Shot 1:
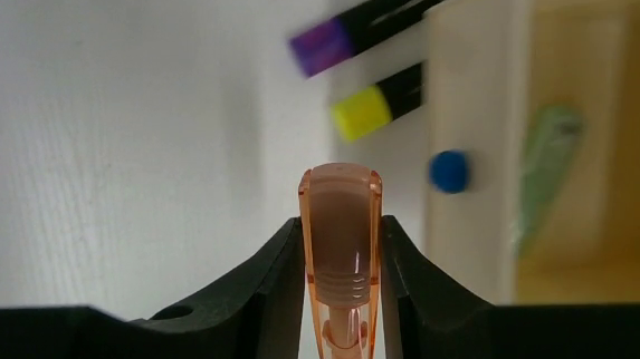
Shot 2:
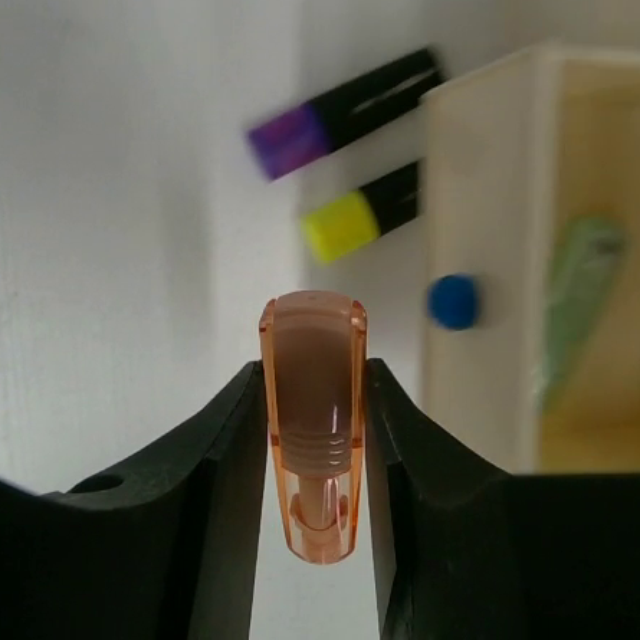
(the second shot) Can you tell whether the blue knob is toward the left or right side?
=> Right.
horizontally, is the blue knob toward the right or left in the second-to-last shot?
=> Right.
